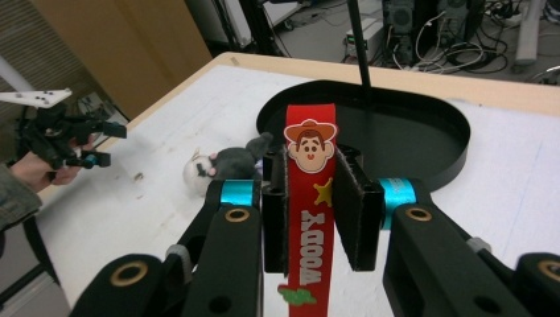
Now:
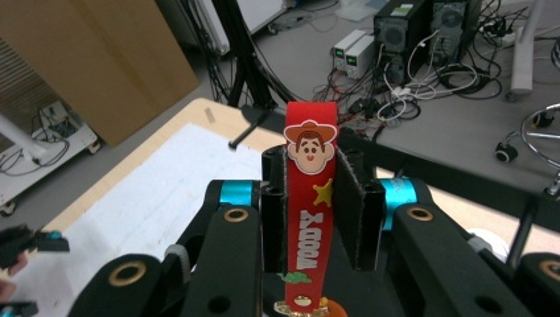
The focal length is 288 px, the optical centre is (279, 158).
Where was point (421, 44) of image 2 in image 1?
[428, 23]
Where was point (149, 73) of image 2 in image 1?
[176, 63]
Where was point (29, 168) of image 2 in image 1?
hidden
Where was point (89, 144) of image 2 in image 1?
hidden
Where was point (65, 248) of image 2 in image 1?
[125, 134]
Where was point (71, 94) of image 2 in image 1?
[108, 80]
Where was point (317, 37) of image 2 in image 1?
[331, 30]
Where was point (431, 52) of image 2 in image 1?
[438, 33]
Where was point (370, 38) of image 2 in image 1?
[380, 24]
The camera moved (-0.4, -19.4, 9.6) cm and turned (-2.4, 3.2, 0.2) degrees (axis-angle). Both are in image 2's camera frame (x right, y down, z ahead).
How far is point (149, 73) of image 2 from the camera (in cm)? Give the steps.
Same point in image 1: (176, 63)
Lens distortion: small
Corrected for the turn = (176, 63) rotated by (2.4, -3.2, -0.2) degrees = (155, 48)
Disparity in y = 48 - 73 = -25 px
Pixels from centre = 48 - 158 = -110 px
Depth = (focal length × move down - pixels from centre × move ahead) / disparity = (288 × (-19.4) - (-110) × 9.6) / (-25) = (-5587.2 - (-1056)) / (-25) = -4531.2 / (-25) = 181.2 cm
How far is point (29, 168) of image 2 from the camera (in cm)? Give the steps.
Same point in image 1: hidden, so can't triangulate
Depth ≈ 176.0 cm
